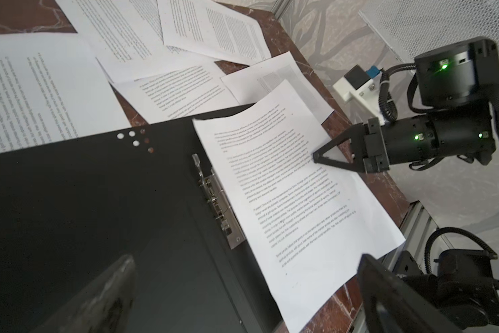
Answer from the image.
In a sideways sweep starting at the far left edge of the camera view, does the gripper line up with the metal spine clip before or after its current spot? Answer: before
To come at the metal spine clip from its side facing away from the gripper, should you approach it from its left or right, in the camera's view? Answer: left
